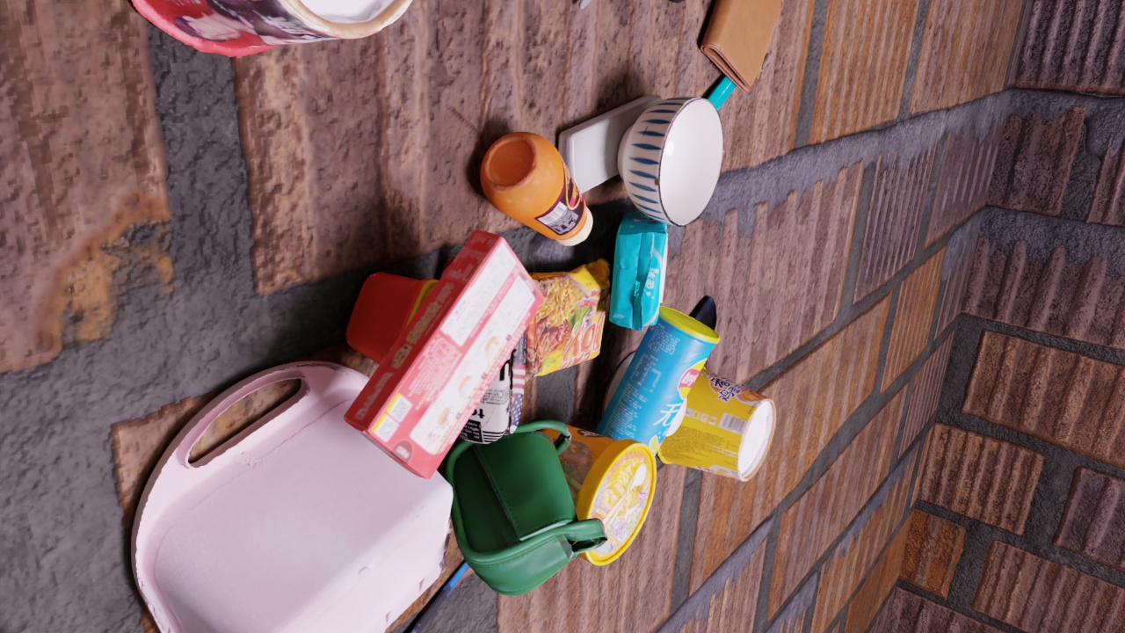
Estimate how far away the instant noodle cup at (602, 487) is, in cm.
77.1
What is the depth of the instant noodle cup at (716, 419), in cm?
102.8
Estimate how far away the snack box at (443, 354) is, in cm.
52.9
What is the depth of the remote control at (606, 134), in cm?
75.8
